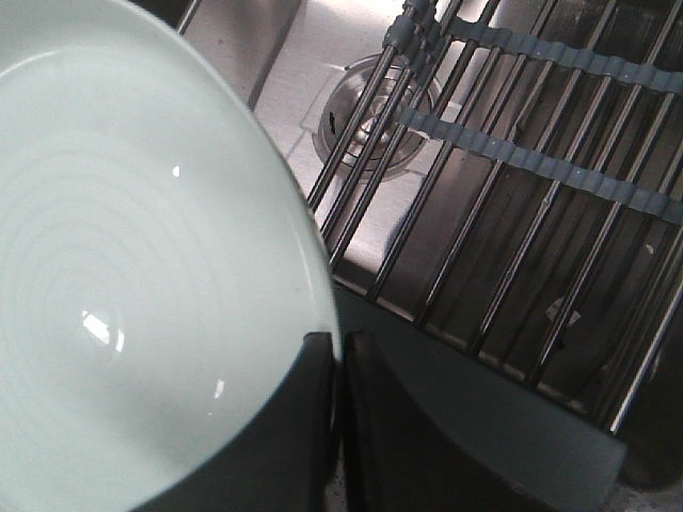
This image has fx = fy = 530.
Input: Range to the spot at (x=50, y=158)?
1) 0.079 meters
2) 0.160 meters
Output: 2) 0.160 meters
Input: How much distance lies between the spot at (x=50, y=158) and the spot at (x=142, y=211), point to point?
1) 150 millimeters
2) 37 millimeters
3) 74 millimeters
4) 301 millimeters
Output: 2) 37 millimeters
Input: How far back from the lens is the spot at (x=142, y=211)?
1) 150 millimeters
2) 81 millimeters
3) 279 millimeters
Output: 1) 150 millimeters
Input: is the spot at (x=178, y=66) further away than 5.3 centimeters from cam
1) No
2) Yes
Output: 2) Yes
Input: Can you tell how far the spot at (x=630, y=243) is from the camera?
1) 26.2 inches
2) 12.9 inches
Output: 2) 12.9 inches
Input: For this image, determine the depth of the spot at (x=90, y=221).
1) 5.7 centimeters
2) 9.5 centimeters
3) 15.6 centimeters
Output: 3) 15.6 centimeters
